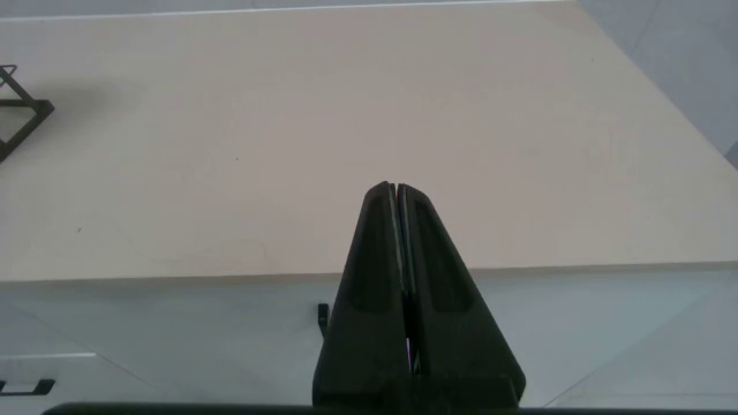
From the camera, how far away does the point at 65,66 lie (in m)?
0.615

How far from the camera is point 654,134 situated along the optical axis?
45.6 cm

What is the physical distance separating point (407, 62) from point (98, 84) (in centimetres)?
47.6

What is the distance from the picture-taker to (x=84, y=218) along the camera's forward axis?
406 millimetres

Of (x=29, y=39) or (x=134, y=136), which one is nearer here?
(x=134, y=136)

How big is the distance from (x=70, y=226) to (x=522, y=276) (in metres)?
0.469

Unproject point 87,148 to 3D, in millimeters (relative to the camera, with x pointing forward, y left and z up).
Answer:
(479, 358, 73)

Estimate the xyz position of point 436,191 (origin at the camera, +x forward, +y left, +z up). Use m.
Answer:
(0.417, -0.076, 0.015)

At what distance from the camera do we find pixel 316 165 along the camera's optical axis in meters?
0.449

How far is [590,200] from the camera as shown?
1.313 ft

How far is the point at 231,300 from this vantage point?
410 mm

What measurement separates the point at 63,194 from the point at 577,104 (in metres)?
0.644

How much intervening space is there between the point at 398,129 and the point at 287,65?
0.234 metres

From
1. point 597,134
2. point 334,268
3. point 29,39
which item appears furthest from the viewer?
point 29,39

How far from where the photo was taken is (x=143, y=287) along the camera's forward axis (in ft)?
1.194

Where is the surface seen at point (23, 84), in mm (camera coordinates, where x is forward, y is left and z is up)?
(583, 532, 187)

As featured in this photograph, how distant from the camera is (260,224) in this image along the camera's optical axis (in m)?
0.397

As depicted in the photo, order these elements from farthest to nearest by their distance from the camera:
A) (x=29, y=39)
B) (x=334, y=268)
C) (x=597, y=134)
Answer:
(x=29, y=39)
(x=597, y=134)
(x=334, y=268)

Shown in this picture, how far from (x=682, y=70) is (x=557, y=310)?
763 millimetres

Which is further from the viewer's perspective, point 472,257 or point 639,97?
point 639,97

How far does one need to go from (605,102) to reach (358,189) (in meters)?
0.360

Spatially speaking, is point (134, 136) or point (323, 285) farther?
point (134, 136)

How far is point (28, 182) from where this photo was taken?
443mm
